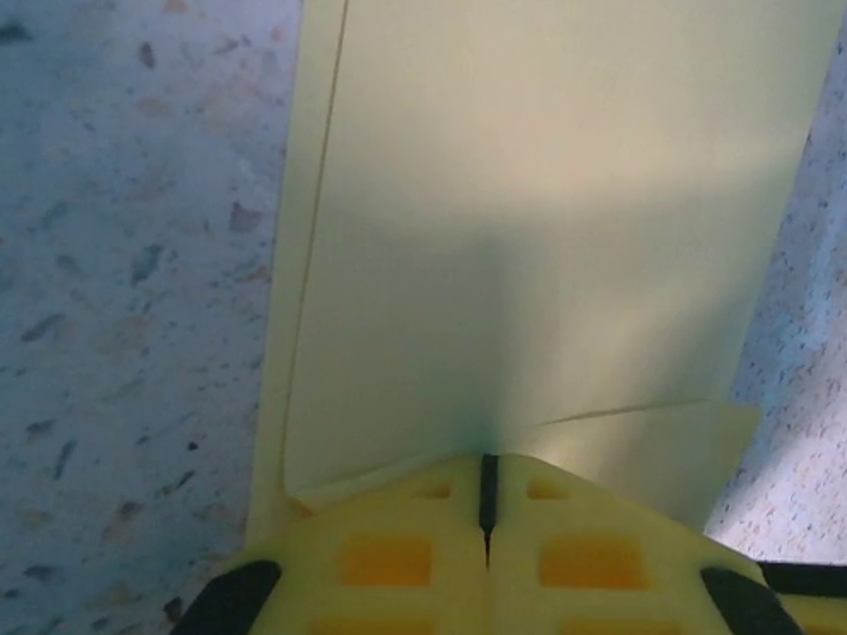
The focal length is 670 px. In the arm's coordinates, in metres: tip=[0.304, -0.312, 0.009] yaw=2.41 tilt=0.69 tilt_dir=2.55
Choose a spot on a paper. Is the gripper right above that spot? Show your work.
Paper: at (582, 144)
Spot straight below the gripper: (480, 483)
Gap right in the image ≈ 0.016 m
Gap up in the image ≈ 0.047 m
Image right, in the arm's axes = (cos(yaw), sin(yaw)) = (cos(2.41), sin(2.41)) = (-0.744, 0.668)
Image up, in the arm's axes = (-sin(yaw), cos(yaw)) = (-0.668, -0.744)
Move = gap right · image right + gap up · image up = 0.016 · (-0.744, 0.668) + 0.047 · (-0.668, -0.744) = (-0.043, -0.024) m
Goal = tip + move = (0.304, -0.312) + (-0.043, -0.024) = (0.261, -0.336) m
Length of the move = √((-0.043)² + (-0.024)²) = 0.049 m
Lined up (within 0.02 m)? 0.049 ≥ 0.02, so no
